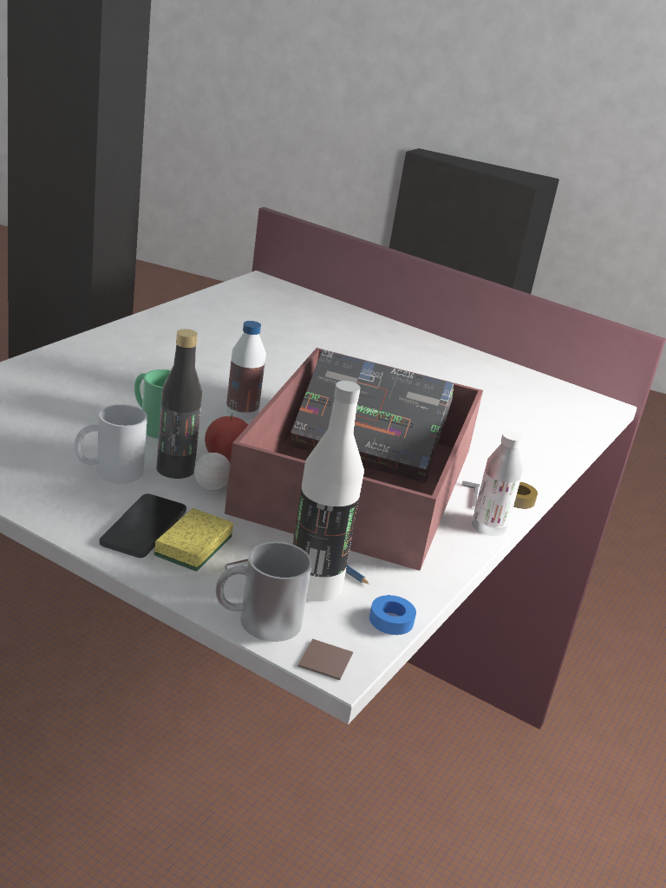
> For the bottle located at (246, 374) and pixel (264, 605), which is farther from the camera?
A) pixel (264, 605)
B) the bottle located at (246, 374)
B) the bottle located at (246, 374)
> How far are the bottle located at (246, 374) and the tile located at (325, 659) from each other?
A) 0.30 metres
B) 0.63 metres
B) 0.63 metres
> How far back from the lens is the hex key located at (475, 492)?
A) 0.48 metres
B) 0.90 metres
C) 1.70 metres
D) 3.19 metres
C) 1.70 metres
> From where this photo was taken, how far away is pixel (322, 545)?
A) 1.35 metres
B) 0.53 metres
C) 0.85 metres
A) 1.35 metres
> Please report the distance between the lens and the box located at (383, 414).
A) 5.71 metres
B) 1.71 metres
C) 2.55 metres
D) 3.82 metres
B) 1.71 metres
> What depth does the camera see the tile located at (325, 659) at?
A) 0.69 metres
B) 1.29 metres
B) 1.29 metres
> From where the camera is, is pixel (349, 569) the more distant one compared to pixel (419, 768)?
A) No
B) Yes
A) No
